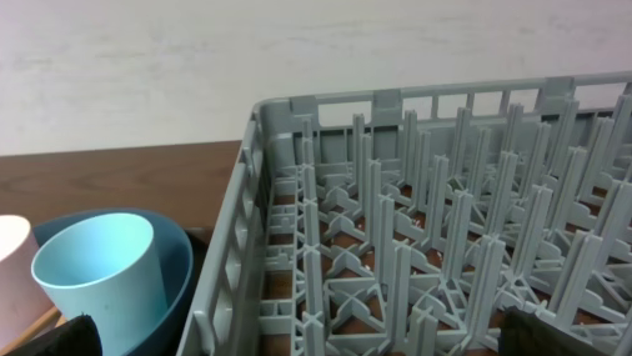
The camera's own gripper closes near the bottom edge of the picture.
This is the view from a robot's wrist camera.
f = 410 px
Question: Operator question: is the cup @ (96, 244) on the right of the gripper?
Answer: no

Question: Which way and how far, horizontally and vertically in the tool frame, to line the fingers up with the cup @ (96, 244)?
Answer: left by 14.2 centimetres; down by 7.9 centimetres

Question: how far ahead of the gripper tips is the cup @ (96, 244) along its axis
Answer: 18.0 centimetres

